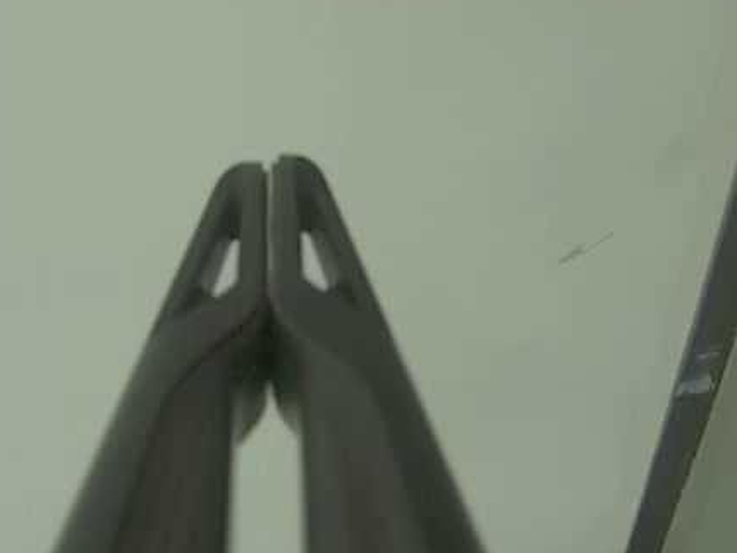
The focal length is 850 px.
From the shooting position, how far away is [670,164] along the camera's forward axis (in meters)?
0.744

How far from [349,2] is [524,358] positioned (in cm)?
43.0

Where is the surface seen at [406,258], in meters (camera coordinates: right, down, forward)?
(0.035, -0.017, 0.734)

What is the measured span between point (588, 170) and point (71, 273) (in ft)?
1.402

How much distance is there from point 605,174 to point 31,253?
1.533 feet

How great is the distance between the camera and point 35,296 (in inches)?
25.27

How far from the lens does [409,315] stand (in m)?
0.780

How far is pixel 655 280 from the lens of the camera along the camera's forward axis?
2.740 feet

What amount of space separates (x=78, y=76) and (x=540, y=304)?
47.5 centimetres

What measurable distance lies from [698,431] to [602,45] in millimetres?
439

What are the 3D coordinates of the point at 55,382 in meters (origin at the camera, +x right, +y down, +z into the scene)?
(-0.261, 0.091, 0.709)

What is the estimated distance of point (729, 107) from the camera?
0.719 meters

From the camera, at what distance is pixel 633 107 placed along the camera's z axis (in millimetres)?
692

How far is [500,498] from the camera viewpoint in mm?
1007

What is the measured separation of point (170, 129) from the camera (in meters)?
0.585

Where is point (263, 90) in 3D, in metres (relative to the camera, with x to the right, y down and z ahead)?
(-0.070, -0.132, 0.586)

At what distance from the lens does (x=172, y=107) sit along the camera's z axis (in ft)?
1.883

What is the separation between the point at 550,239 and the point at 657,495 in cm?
40.2
